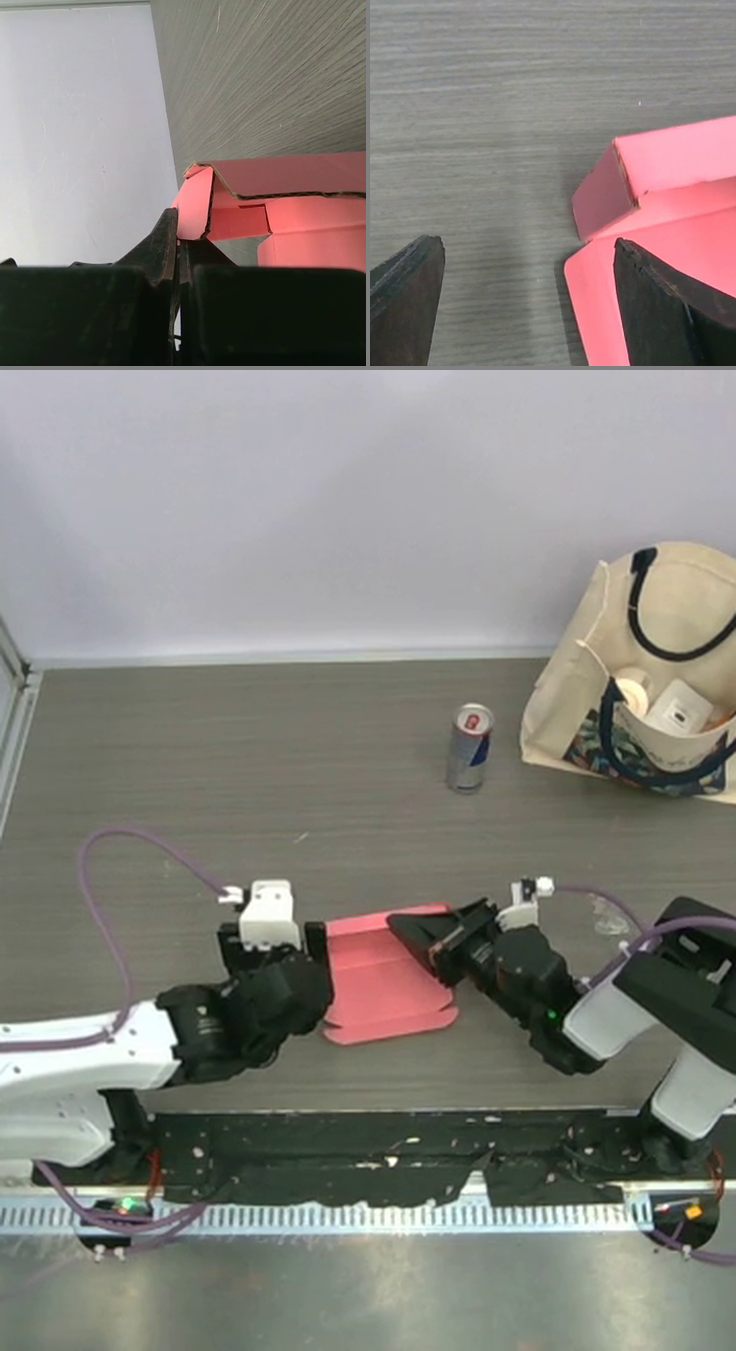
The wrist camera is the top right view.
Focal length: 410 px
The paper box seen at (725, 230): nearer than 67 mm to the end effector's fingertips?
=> no
